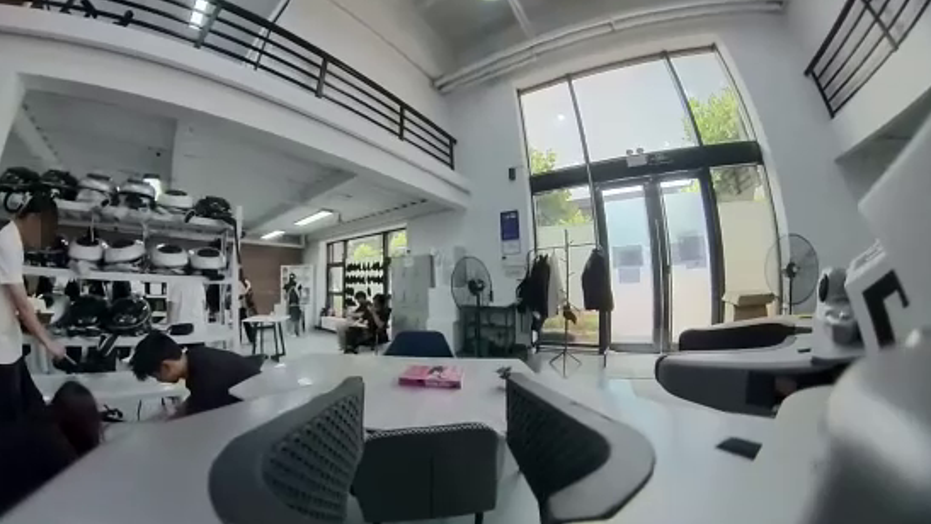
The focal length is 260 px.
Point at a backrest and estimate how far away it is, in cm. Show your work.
Pixel: (419, 344)
Endpoints: (392, 342), (448, 345)
Size in pixels = √((448 - 392)² + (345 - 342)²) = 56 px
True size ≈ 33.9 cm
Distance = focal length · true size / size in pixels = 260 · 33.9 / 56 = 157.4 cm
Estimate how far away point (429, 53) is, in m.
4.143
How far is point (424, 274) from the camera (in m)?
4.415
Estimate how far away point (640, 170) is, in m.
3.070
